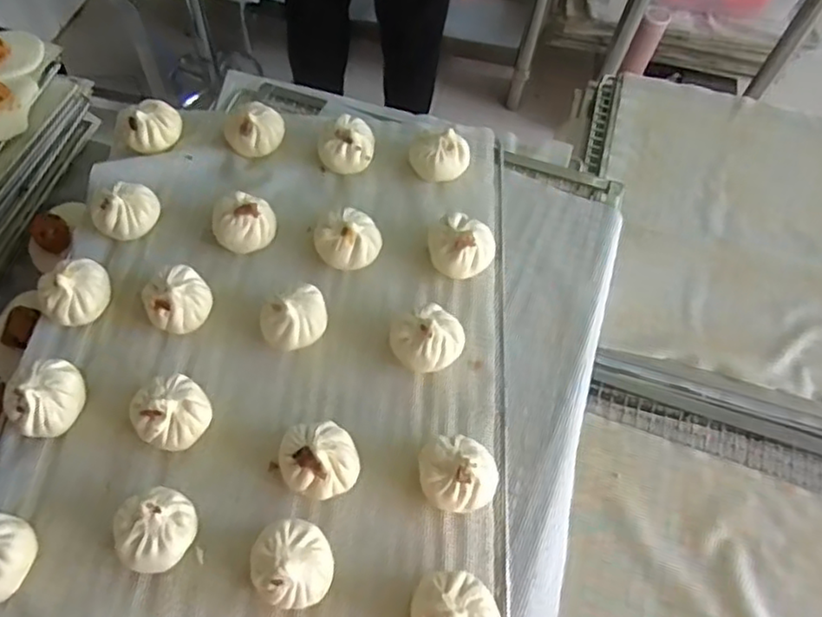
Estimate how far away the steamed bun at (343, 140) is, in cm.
63.8
